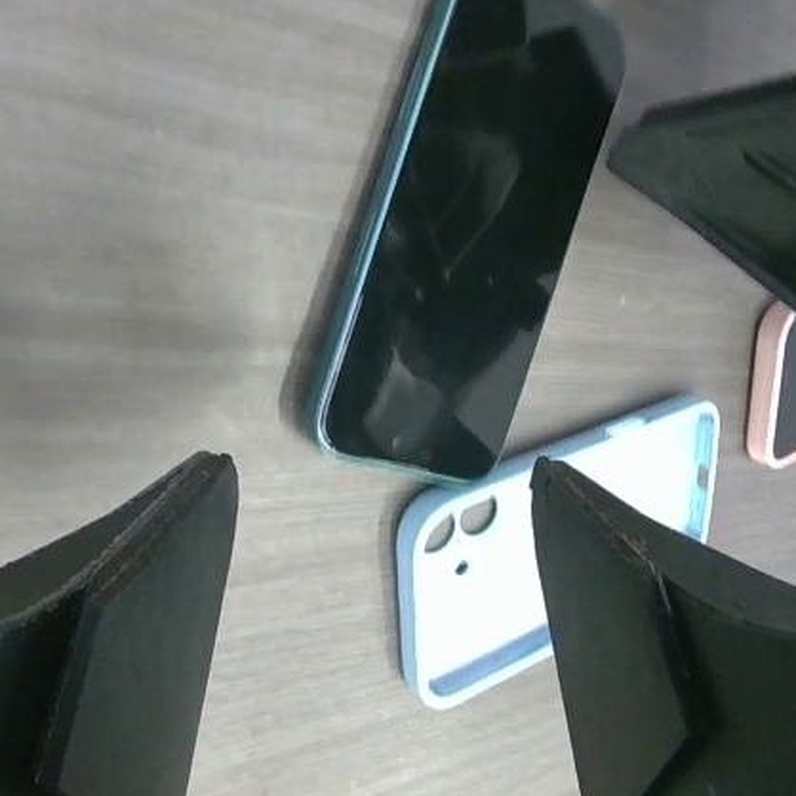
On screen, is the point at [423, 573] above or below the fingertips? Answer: below
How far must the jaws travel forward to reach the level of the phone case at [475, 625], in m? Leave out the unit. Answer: 0.018
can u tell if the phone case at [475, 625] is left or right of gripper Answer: right
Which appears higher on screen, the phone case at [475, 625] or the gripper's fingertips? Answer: the gripper's fingertips
